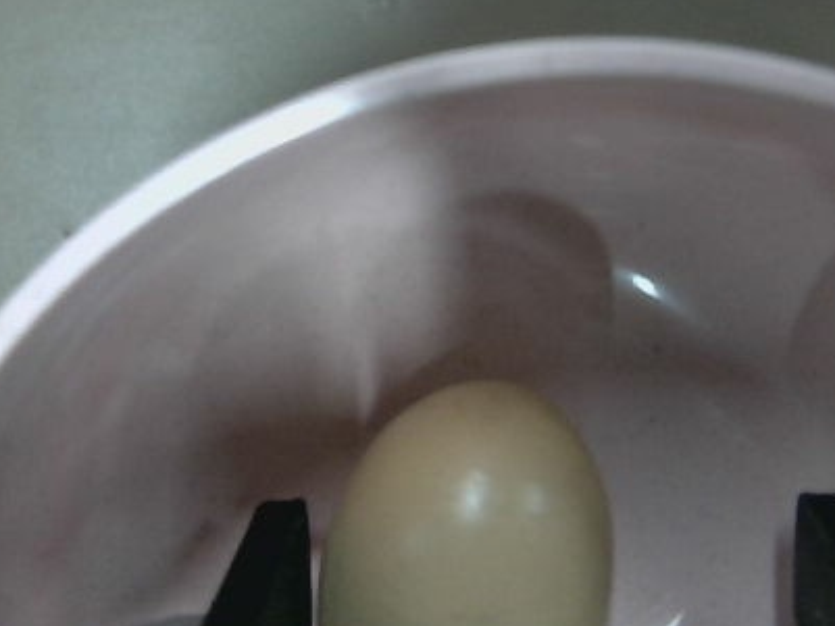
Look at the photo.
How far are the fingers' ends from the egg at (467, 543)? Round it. 4 centimeters
